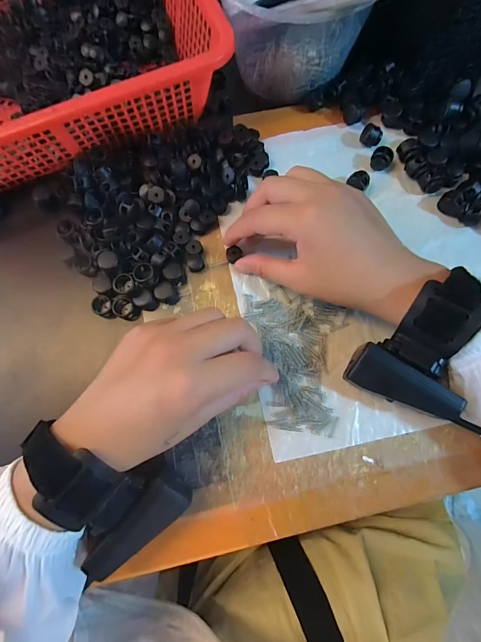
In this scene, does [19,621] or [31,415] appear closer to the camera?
[19,621]

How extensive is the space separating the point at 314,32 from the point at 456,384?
296mm

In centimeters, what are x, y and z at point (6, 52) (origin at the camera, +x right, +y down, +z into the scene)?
(-22.0, -25.2, 30.3)

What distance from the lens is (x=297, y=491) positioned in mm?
229

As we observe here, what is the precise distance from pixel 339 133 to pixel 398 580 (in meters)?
0.425

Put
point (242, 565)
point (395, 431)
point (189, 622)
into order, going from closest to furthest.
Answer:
point (395, 431) → point (189, 622) → point (242, 565)

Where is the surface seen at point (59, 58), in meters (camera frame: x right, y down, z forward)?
(-0.168, -0.244, 0.299)

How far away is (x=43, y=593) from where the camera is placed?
0.590ft

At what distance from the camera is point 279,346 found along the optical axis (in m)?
0.250

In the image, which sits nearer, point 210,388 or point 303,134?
point 210,388

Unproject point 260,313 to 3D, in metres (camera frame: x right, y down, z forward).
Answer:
(0.016, -0.006, 0.258)

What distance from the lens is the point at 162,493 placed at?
0.205 m

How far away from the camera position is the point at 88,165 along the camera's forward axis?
281mm

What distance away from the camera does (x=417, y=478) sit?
0.752 feet

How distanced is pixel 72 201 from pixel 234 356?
0.206 m

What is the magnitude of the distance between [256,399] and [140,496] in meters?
0.100

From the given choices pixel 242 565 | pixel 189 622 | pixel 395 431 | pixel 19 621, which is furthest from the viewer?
pixel 242 565

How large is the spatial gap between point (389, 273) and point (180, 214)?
0.566ft

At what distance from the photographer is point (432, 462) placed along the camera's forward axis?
232 millimetres

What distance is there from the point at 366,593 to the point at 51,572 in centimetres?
26.5

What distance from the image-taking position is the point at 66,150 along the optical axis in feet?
0.906

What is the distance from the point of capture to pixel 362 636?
0.274 m
